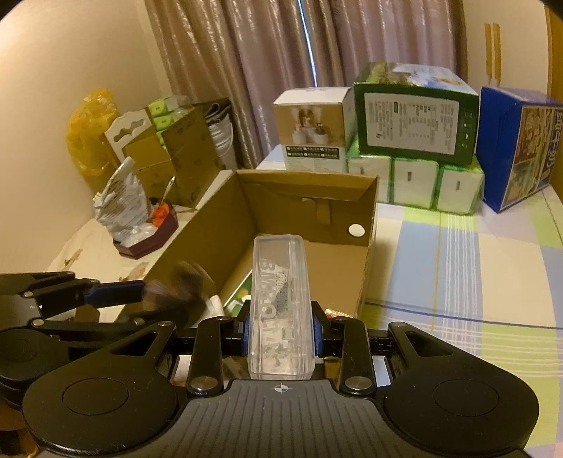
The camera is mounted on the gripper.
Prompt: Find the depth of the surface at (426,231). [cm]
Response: The z-distance from the camera to the surface at (426,231) is 40.0 centimetres.

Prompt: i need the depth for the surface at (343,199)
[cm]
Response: The surface at (343,199) appears at a camera distance of 34.8 centimetres.

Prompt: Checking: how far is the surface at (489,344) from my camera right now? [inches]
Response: The range from the camera to the surface at (489,344) is 9.6 inches.

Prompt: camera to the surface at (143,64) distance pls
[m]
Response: The distance from the camera to the surface at (143,64) is 1.324 metres.

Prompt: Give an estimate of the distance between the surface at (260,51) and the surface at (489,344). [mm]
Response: The 3D distance between the surface at (260,51) and the surface at (489,344) comes to 1607 millimetres.

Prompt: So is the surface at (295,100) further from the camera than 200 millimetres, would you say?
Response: yes

